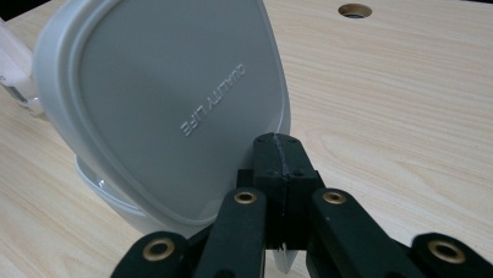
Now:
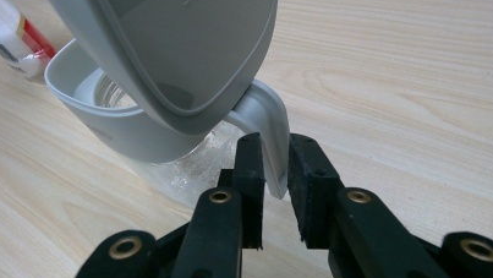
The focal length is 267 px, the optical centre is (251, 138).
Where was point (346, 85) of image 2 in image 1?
[347, 148]
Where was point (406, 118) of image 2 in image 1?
[403, 187]
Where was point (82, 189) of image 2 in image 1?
[84, 242]
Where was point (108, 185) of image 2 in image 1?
[111, 239]
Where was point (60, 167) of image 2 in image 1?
[62, 215]
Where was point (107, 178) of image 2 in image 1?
[110, 231]
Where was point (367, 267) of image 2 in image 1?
on the gripper
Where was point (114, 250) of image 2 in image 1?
on the gripper
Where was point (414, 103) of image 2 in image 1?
[409, 172]
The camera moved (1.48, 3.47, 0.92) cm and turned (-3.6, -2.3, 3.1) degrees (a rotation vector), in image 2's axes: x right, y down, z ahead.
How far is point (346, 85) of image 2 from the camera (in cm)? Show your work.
Match in image 1: (347, 148)
Lens distortion: small
Without the rotation = (347, 148) rotated by (3.6, 2.3, -3.1) degrees = (359, 126)
Disparity in y = 126 - 85 = 41 px
Pixels from centre = 126 - 138 = -12 px
Depth = (focal length * move down - pixels from centre * move ahead) / disparity = (267 * 3.47 - (-12) * 0.92) / 41 = (926.49 - (-11.04)) / 41 = 937.53 / 41 = 22.9 cm
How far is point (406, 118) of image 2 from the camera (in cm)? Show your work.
Match in image 1: (403, 187)
Lens distortion: small
Without the rotation = (403, 187) rotated by (3.6, 2.3, -3.1) degrees = (418, 162)
Disparity in y = 162 - 118 = 44 px
Pixels from centre = 162 - 138 = 24 px
Depth = (focal length * move down - pixels from centre * move ahead) / disparity = (267 * 3.47 - 24 * 0.92) / 44 = (926.49 - 22.08) / 44 = 904.41 / 44 = 20.6 cm
